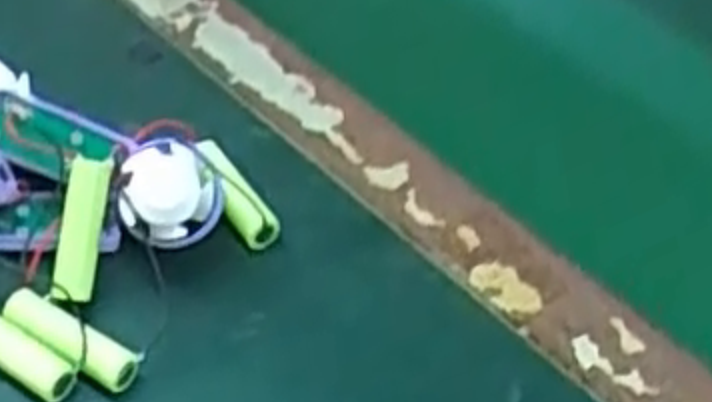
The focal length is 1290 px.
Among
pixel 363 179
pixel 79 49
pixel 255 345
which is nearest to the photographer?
pixel 255 345

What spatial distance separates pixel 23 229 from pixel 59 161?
30 millimetres

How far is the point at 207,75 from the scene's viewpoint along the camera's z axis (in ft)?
1.83

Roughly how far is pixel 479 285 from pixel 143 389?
13.2 centimetres

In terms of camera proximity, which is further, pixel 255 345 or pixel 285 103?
pixel 285 103

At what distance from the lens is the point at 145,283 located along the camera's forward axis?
0.48 meters

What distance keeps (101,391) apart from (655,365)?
0.638 ft

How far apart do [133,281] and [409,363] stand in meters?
0.11

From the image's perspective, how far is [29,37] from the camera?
583 millimetres

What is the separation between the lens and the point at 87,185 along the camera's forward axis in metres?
0.46

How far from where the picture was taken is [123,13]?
22.64 inches

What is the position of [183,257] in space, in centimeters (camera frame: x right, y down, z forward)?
(-6.5, 2.1, 48.3)

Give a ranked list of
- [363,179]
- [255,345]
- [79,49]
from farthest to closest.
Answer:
[79,49], [363,179], [255,345]

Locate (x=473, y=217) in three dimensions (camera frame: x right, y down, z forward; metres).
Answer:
(0.046, 0.006, 0.506)

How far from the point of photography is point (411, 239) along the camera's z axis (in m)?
0.50

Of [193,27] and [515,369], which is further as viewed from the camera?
[193,27]

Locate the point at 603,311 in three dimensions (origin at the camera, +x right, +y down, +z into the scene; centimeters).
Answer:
(9.0, 4.0, 47.8)

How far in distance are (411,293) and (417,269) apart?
14 mm

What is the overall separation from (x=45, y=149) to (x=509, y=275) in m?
0.18

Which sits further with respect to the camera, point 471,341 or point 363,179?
point 363,179

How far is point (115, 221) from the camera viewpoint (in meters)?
0.47

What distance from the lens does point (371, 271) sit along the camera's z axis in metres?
0.49

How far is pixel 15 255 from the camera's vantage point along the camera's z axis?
0.47 m
